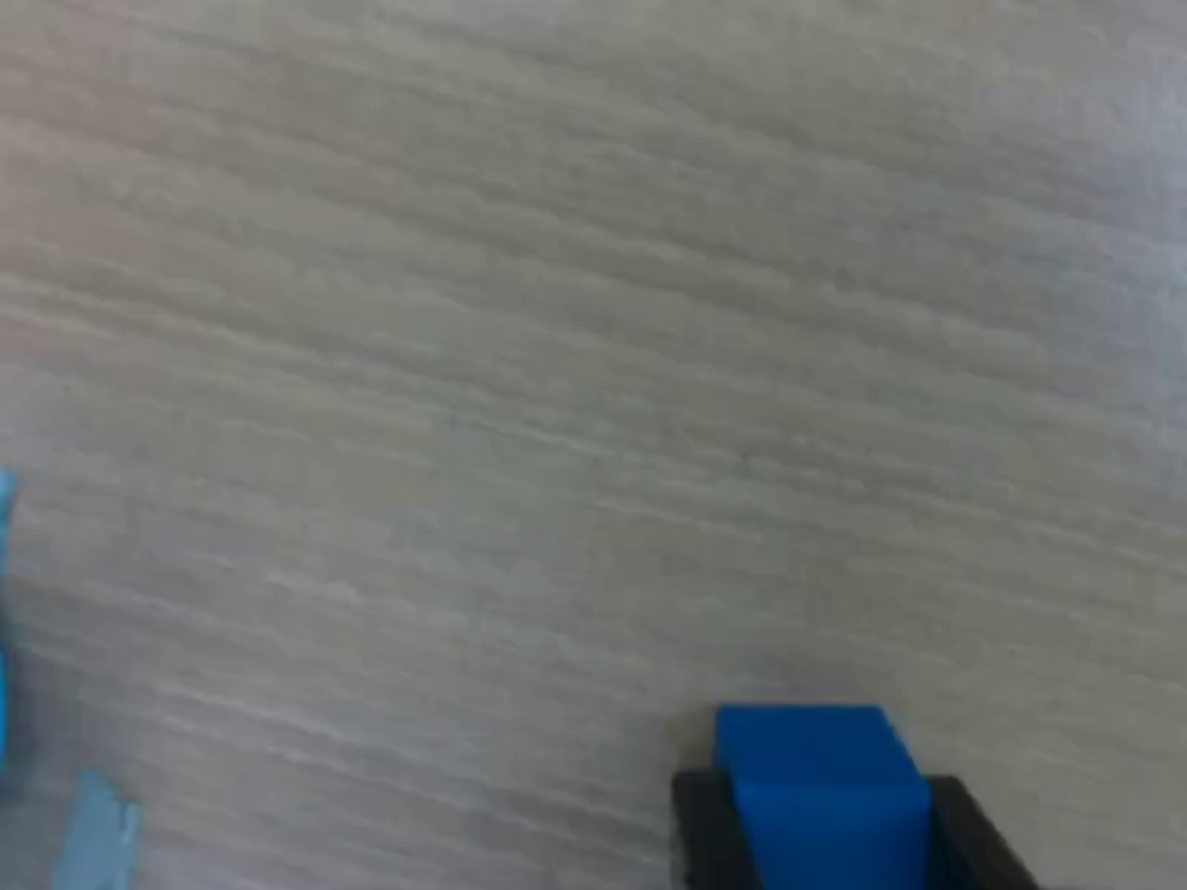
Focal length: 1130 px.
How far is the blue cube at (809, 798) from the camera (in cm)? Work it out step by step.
Real size ≈ 2.5 cm
Endpoints: (735, 798), (930, 798)
Size in the image = 930 − 735 = 195 px
Depth = focal length × real size / size in the image = 1130 × 2.5 / 195 = 14.5 cm
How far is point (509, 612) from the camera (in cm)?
17.0
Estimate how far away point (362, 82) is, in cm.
15.5
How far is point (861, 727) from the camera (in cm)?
16.3
